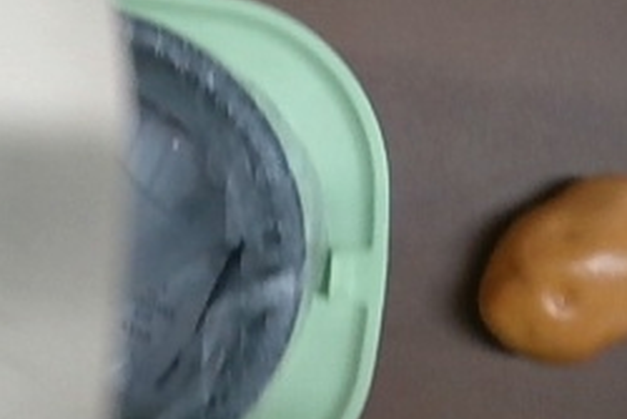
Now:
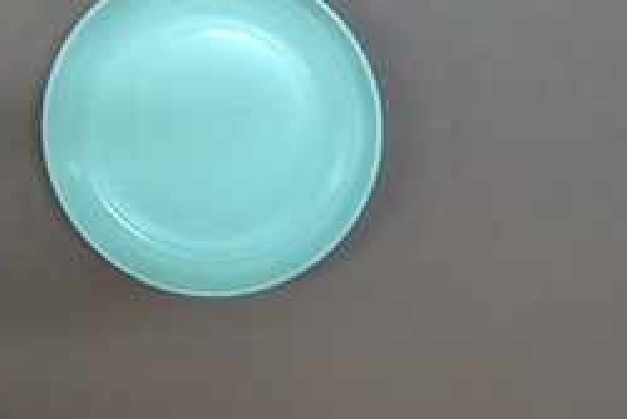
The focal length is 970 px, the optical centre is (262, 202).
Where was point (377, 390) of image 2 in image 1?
out of view
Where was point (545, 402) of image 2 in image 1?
out of view
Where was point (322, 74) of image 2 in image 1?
out of view
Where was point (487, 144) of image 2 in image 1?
out of view
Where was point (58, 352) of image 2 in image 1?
out of view
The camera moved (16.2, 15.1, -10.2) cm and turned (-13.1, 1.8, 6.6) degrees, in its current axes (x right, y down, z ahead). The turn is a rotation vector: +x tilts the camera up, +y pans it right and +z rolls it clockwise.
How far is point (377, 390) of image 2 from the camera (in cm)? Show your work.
Match in image 1: out of view, so can't triangulate
Estimated depth ≈ 62.4 cm
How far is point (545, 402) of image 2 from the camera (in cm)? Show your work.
Match in image 1: out of view, so can't triangulate
Estimated depth ≈ 62.8 cm
